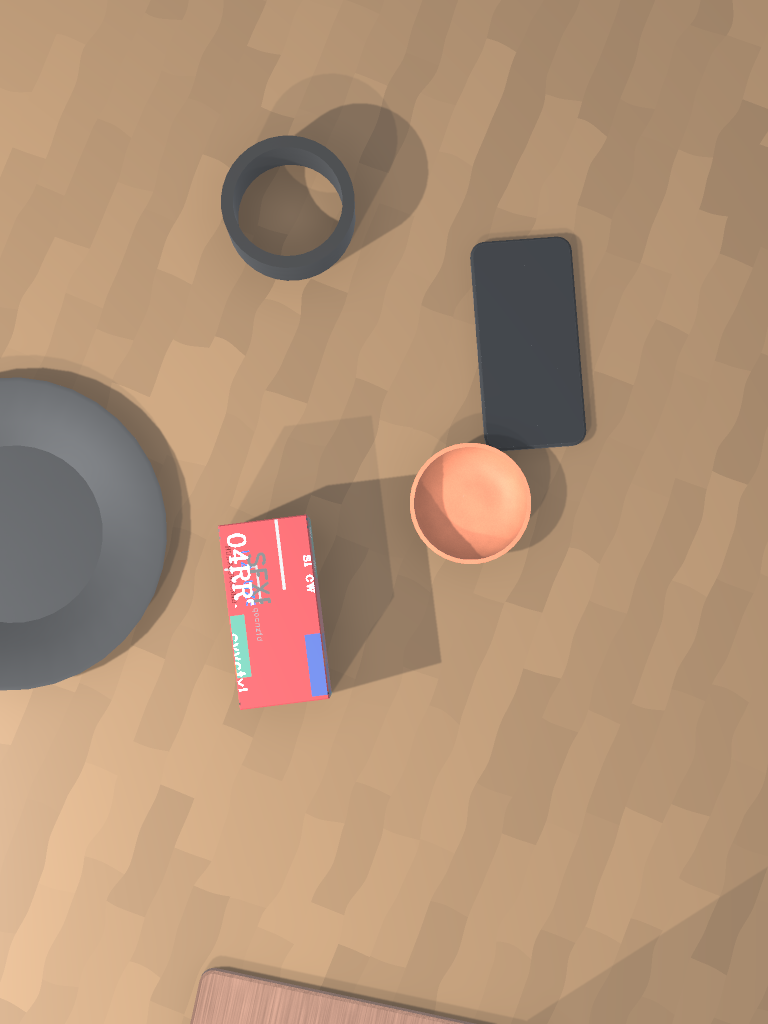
**What's the range from the camera to the box at (x=275, y=612)?
1) 1.85 meters 2) 2.98 meters 3) 0.72 meters 4) 1.16 meters**
4)

**Roughly how far is point (x=144, y=569) from the bowl at (x=470, y=503) in the actual scene?
1) 0.05 meters 2) 0.24 meters 3) 0.11 meters**
2)

**How much distance separates the camera from the phone at (x=528, y=343)?
1) 1.23 meters 2) 2.57 meters**
1)

**Tell me how far into the scene the bowl at (x=470, y=503) sits, measured from the camera.
1) 1.23 meters 2) 1.95 meters**
1)

